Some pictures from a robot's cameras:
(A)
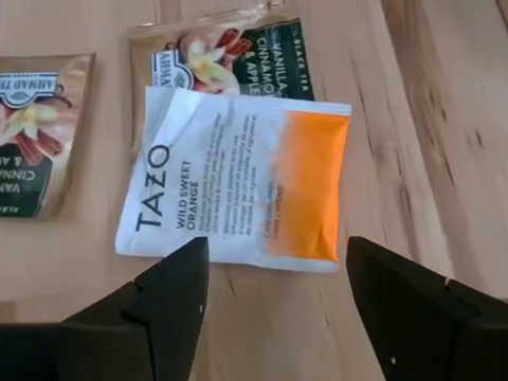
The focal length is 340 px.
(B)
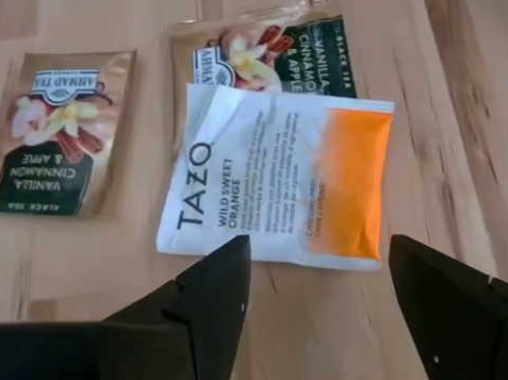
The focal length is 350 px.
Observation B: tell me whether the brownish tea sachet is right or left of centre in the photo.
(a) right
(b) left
b

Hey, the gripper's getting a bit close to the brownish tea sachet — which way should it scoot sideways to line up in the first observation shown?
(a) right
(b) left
b

